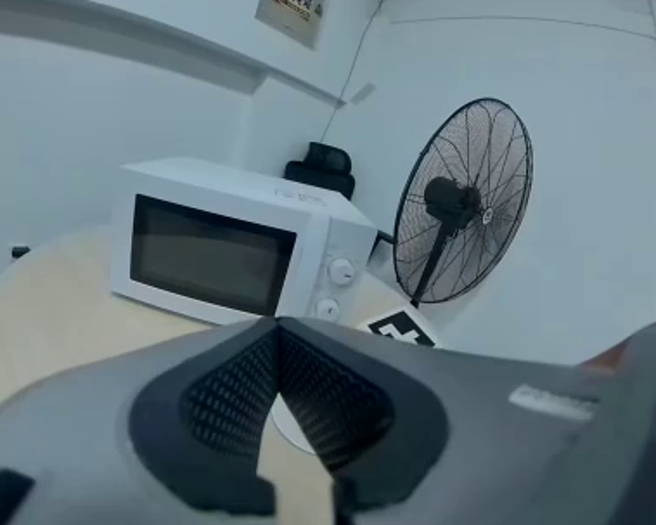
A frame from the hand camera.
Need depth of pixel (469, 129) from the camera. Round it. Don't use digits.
Three feet.
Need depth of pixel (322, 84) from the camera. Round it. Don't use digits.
Four feet.
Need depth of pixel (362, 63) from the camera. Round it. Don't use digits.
Five feet.
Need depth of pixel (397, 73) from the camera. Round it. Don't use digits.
Five feet.
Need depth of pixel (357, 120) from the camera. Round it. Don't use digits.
Five feet.
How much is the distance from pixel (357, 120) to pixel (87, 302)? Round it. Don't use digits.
Six feet.
